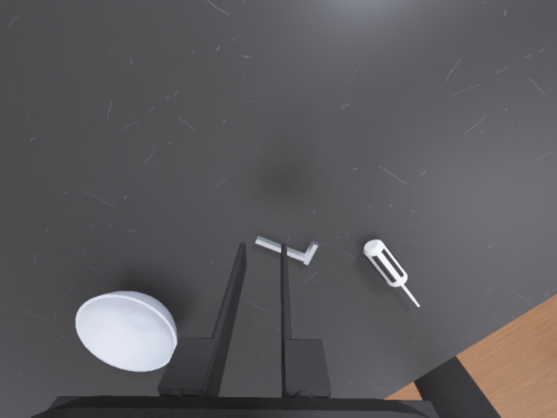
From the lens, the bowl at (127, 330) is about 10.8 inches away.
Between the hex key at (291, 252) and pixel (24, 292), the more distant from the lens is pixel (24, 292).
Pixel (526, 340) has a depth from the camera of 47.9 inches.
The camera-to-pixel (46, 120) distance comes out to 7.9 inches.
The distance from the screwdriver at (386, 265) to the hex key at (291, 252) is 3.6 inches.
